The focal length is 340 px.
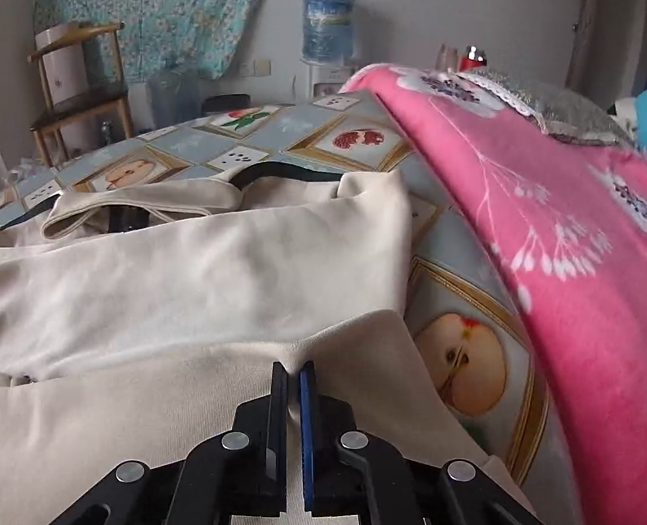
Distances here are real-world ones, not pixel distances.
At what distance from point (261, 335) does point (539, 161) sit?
1.401 ft

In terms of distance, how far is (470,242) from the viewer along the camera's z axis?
0.260 m

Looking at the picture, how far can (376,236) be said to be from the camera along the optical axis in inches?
9.56

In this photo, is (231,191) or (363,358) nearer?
(363,358)

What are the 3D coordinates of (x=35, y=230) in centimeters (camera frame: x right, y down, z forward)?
(-31.5, -4.3, 27.8)

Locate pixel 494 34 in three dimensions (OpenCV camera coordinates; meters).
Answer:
(1.078, -1.418, 1.571)

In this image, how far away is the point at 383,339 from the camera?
154 mm

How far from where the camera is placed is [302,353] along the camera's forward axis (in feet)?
0.417

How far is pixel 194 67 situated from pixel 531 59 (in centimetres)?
208.8

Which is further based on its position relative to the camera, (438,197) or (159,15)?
(159,15)

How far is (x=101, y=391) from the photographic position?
138 mm

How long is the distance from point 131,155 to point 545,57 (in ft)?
8.367

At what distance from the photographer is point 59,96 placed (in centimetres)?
111.4

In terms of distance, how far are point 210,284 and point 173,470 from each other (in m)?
0.160

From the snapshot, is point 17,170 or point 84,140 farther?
point 84,140

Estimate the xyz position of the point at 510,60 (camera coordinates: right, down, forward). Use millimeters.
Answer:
(1230, -1323, 1696)

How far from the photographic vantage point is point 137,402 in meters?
0.135

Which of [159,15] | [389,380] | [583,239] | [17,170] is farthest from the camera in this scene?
[159,15]

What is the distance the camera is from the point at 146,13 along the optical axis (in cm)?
119.8

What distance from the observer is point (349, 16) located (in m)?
1.314

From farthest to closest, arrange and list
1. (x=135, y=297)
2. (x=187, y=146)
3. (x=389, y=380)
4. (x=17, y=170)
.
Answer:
(x=17, y=170), (x=187, y=146), (x=135, y=297), (x=389, y=380)

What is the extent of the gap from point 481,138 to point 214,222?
1.164 feet

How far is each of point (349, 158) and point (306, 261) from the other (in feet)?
0.570
